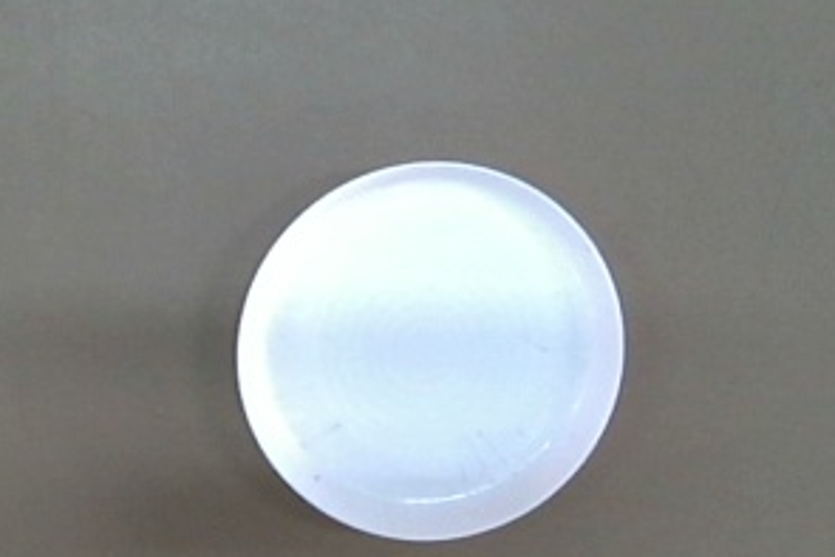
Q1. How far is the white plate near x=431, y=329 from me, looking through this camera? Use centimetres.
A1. ~53.8 centimetres

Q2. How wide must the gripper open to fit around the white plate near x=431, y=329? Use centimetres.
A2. ~18.4 centimetres

